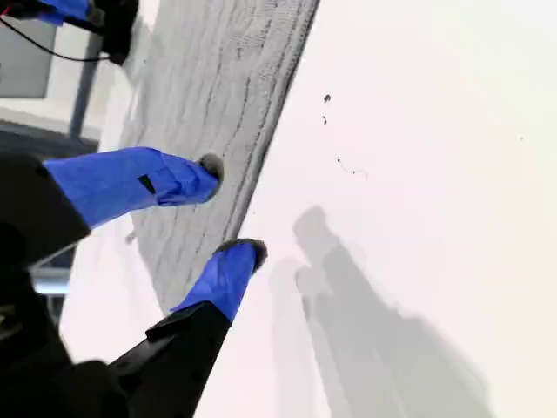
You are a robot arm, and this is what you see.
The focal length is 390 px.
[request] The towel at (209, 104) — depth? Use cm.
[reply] Estimated at 26.0 cm.
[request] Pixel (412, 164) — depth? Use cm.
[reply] Estimated at 11.5 cm.
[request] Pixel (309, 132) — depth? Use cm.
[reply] Estimated at 16.1 cm.
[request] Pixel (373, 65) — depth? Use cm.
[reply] Estimated at 13.4 cm.
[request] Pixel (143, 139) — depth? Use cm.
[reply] Estimated at 41.1 cm.
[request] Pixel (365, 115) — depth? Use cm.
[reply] Estimated at 13.5 cm.
